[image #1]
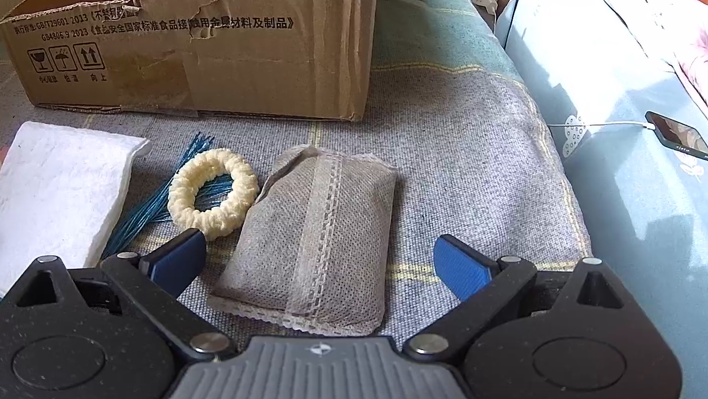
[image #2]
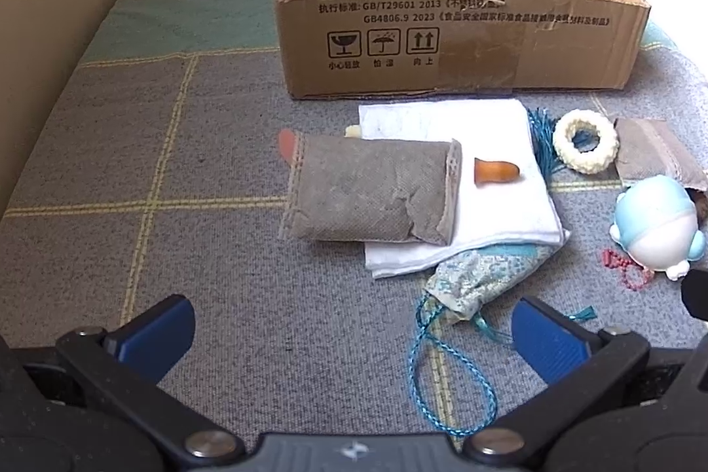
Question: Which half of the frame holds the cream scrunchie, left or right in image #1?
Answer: left

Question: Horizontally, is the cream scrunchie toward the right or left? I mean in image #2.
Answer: right

